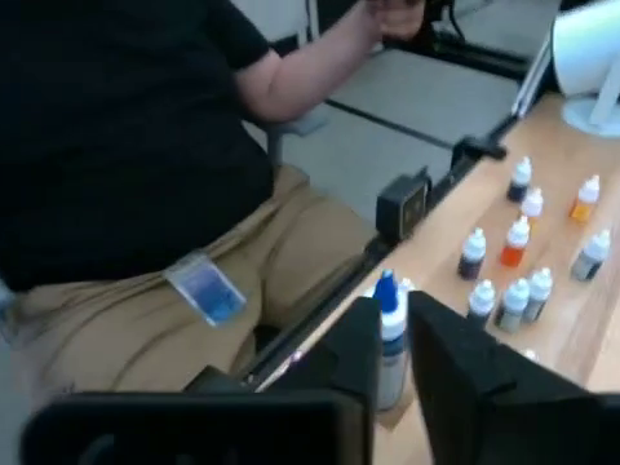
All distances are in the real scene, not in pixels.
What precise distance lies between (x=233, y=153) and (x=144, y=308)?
0.885 ft

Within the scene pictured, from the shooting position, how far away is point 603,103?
19.26 inches

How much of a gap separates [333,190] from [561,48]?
1.27 metres

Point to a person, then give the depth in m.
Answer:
(106, 167), 0.578 m

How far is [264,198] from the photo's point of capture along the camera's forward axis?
0.74 meters

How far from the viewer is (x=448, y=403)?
0.07m

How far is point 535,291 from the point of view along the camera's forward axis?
304 mm

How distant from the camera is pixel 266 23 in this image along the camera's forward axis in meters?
2.33

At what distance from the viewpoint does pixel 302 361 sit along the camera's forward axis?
6.9cm

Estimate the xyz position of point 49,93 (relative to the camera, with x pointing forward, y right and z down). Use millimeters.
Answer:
(521, -301, -162)

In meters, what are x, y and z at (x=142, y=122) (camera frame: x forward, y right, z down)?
(0.589, -0.222, -0.148)

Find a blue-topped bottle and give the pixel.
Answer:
[386, 318]

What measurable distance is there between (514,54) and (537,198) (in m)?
0.42

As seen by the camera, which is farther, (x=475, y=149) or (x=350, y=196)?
(x=350, y=196)

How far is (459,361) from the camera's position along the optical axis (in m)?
0.07

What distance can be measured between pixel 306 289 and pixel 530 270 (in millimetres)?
390

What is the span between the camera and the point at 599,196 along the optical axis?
430 mm

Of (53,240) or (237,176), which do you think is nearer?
(53,240)

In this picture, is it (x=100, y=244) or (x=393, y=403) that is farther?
(x=100, y=244)
